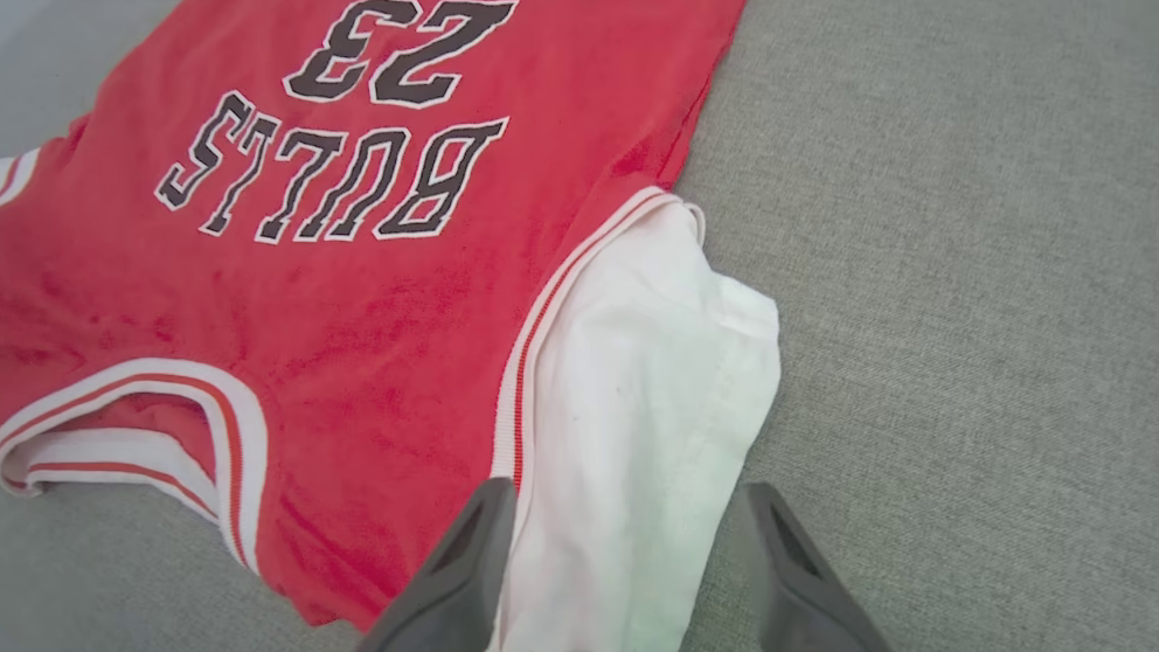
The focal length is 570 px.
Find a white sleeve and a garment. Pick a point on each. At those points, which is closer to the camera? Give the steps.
White sleeve: at (659, 362), depth: about 15.4 cm
Garment: at (223, 304), depth: about 22.5 cm
Depths: 15.4 < 22.5
Closer to the camera: white sleeve
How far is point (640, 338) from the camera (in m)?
0.153
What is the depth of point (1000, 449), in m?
0.159
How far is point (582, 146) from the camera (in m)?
0.227
